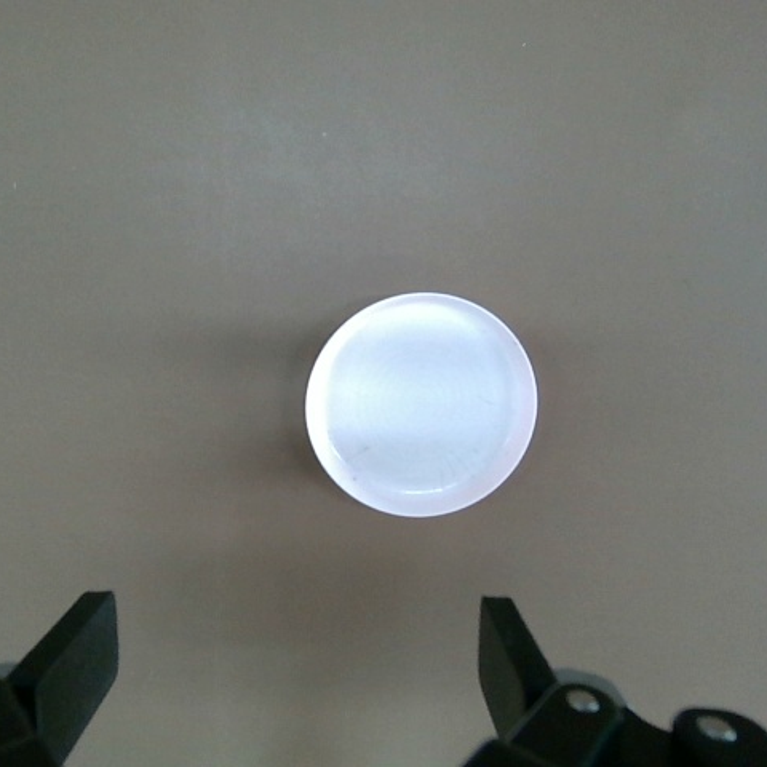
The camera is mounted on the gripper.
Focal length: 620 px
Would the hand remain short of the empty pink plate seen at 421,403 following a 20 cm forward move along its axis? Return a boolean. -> true
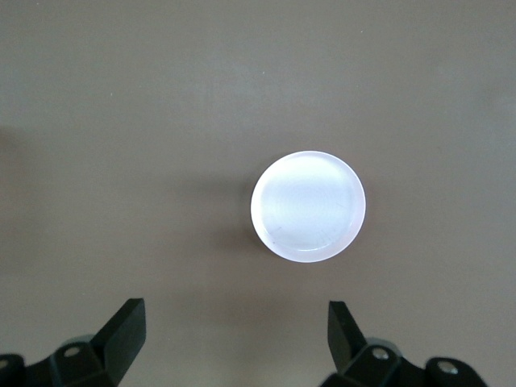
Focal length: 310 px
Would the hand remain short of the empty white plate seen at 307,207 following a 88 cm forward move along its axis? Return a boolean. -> false
